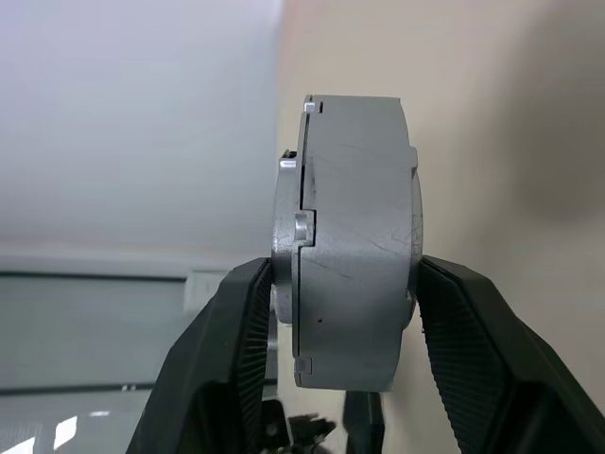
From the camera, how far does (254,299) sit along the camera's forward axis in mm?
75

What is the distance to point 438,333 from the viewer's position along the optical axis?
0.08 metres

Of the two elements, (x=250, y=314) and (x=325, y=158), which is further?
(x=325, y=158)

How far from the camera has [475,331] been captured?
6.8 centimetres

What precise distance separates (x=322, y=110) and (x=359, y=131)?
15mm

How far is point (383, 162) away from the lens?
0.10 metres

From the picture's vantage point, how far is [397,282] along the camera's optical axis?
0.287 feet

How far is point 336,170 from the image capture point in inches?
3.76

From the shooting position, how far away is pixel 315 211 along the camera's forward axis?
0.09 metres

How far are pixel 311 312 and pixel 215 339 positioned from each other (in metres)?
0.03

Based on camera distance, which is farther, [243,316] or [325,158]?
[325,158]

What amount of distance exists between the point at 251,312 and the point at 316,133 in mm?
55

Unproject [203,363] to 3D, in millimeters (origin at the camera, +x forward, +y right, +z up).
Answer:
(62, -16, -23)

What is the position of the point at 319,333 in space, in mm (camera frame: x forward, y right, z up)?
(94, 5, -26)

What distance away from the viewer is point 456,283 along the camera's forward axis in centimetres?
7.6
